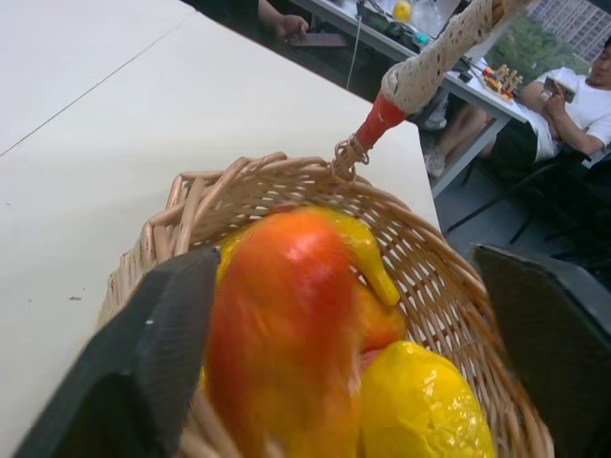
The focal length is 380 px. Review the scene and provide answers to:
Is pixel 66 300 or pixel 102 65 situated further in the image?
pixel 102 65

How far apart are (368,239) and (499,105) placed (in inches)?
46.93

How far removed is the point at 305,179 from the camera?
209mm

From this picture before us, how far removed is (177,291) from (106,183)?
215mm

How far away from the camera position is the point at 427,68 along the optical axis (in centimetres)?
17.2

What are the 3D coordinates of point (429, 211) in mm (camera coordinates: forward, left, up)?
(418, -137, 20)

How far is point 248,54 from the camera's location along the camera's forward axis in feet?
1.52

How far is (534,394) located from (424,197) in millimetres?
377

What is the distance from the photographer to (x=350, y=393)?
150mm

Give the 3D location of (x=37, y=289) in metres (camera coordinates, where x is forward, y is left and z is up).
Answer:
(0.190, 0.137, -0.031)

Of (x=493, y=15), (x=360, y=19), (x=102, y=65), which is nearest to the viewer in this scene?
(x=493, y=15)

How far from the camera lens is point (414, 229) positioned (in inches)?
9.19

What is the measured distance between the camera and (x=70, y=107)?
11.03 inches

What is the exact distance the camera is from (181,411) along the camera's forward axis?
0.07 metres

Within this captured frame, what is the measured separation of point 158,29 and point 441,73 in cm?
35.3

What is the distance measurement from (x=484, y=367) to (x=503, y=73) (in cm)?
132.4

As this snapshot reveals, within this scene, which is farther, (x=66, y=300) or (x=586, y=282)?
(x=66, y=300)

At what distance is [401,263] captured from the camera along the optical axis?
247mm

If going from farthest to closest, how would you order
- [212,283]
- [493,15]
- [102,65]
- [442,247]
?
[102,65] > [442,247] > [493,15] > [212,283]

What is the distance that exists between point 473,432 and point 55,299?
20.4 centimetres

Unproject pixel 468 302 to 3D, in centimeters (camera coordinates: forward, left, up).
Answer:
(22.4, -9.7, -4.4)

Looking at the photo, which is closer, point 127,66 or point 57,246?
point 57,246

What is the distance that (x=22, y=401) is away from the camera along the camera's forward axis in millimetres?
161
